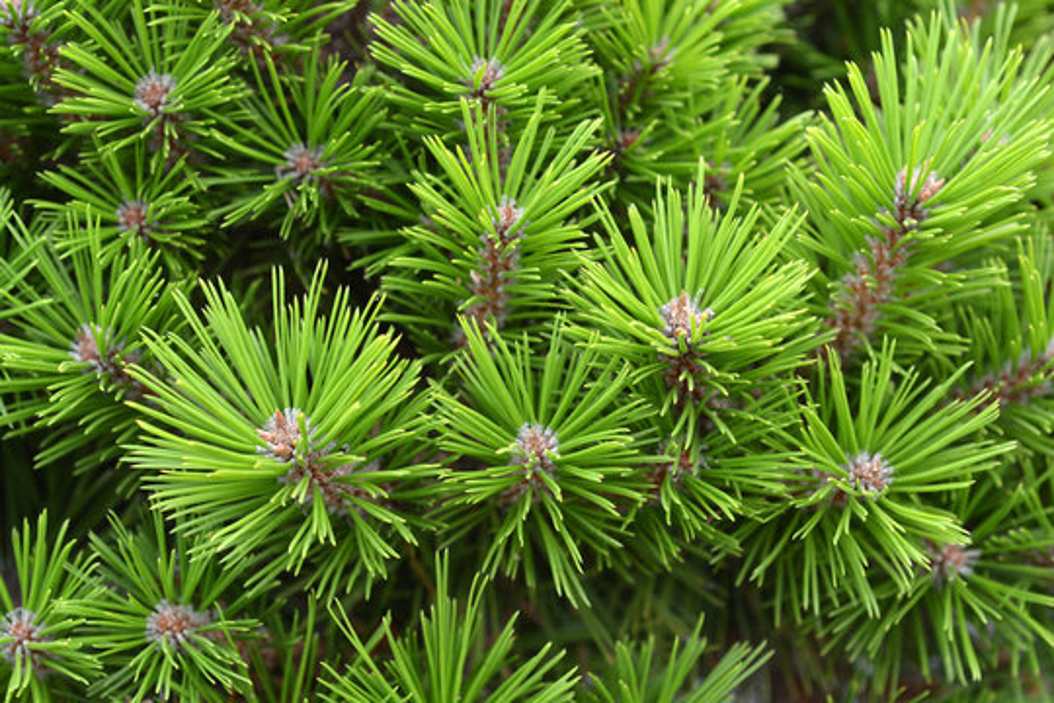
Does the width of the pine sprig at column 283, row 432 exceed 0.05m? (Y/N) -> Y.
